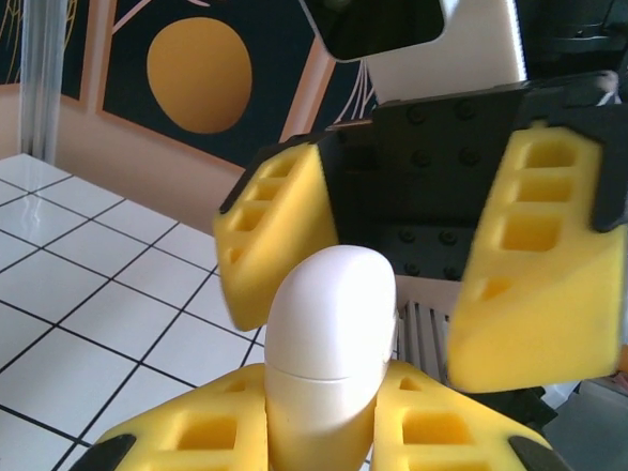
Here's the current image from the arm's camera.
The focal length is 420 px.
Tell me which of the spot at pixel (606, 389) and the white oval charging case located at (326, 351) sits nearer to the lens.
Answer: The white oval charging case located at (326, 351).
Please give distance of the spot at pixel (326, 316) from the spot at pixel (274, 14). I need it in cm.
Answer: 64.6 cm.
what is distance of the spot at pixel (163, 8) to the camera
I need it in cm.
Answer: 63.6 cm.
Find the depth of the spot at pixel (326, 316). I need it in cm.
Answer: 7.1 cm.
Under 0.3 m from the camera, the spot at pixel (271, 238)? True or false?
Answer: True.
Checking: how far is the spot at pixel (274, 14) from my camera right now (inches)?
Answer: 24.3 in.
